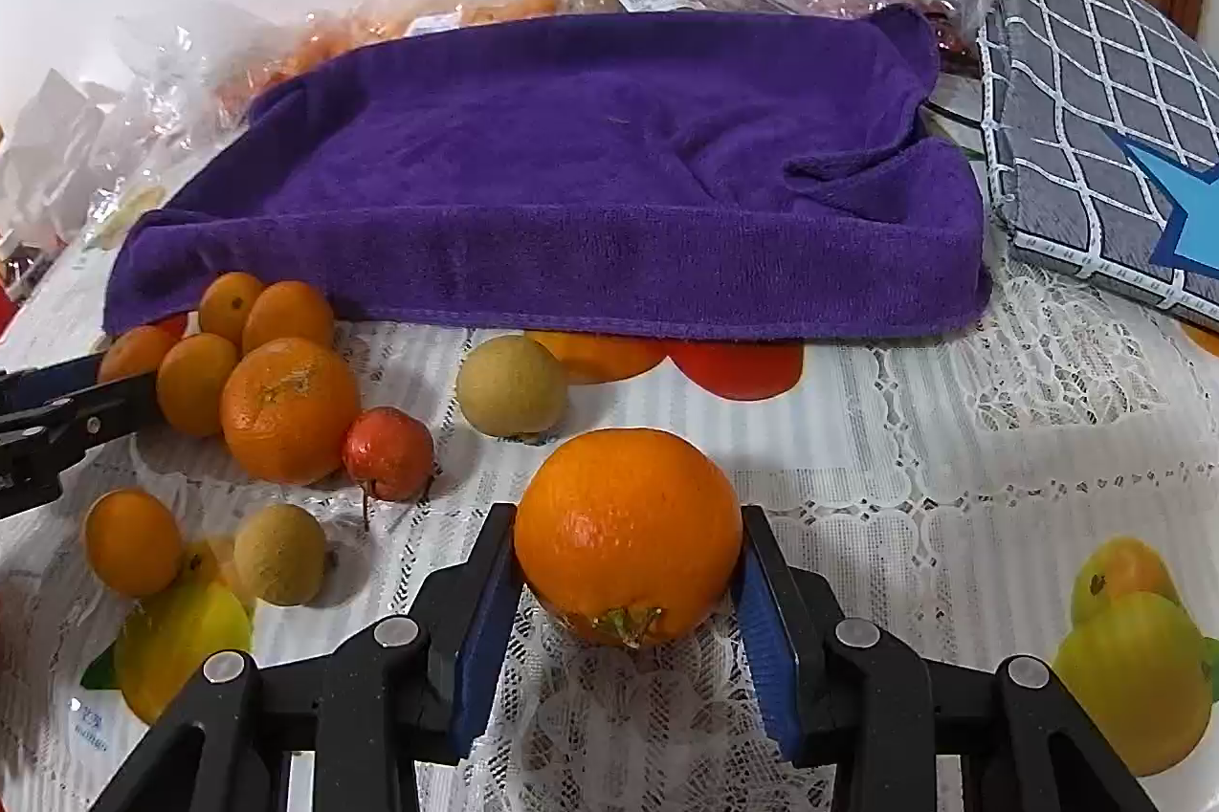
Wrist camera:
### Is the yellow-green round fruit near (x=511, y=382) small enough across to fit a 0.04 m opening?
Yes.

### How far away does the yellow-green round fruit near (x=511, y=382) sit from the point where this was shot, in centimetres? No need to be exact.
14 cm.

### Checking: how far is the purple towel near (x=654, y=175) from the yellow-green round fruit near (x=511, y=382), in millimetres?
120 mm.

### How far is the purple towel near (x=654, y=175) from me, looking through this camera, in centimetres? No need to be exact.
22 cm.

